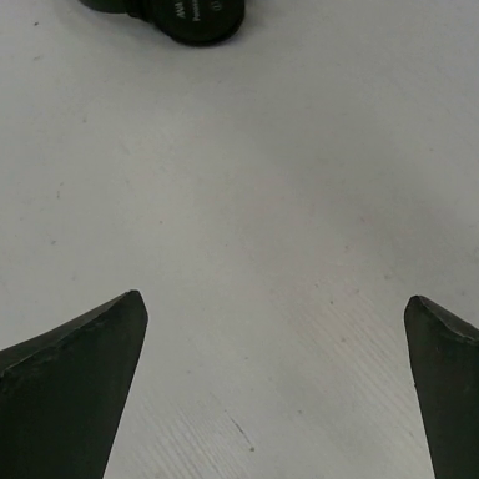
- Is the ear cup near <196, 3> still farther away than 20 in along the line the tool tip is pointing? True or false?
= False
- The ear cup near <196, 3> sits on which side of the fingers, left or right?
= left
